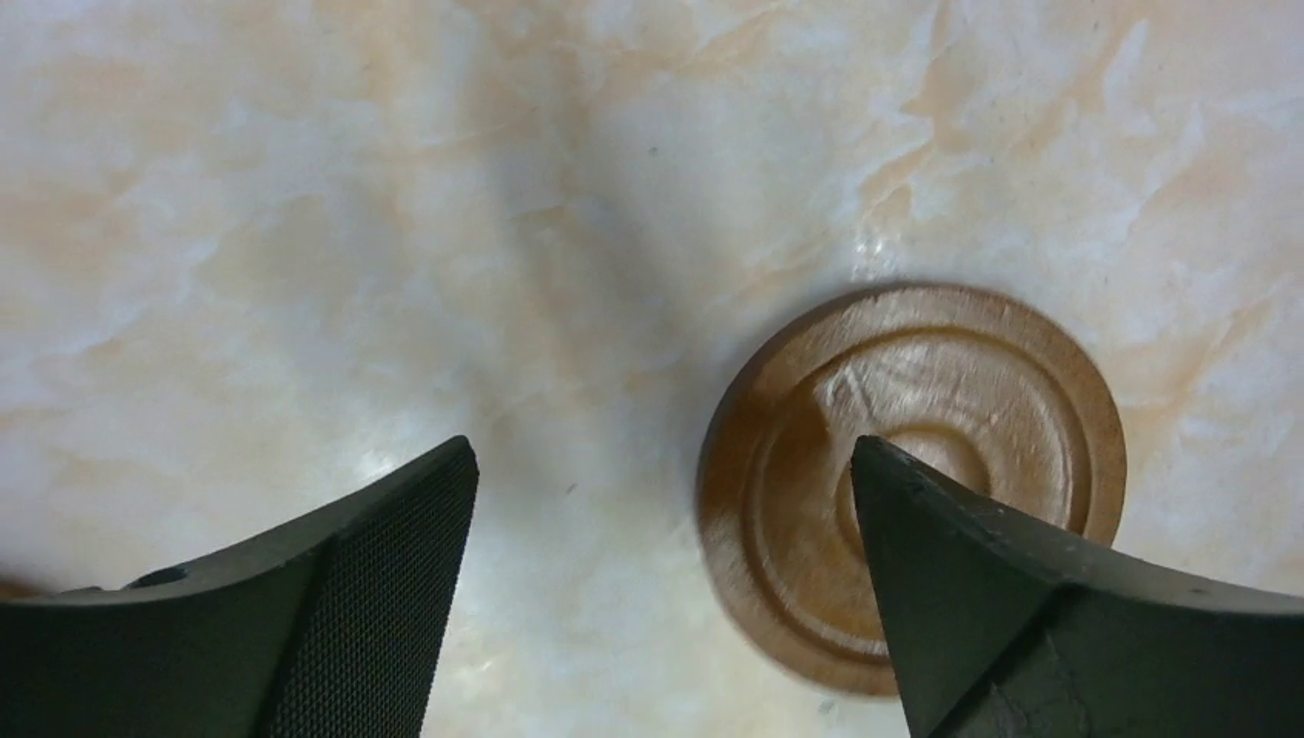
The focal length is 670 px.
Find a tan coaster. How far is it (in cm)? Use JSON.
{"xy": [926, 365], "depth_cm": 16.1}
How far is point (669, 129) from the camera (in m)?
0.149
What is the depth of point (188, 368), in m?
0.151
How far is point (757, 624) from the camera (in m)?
0.169
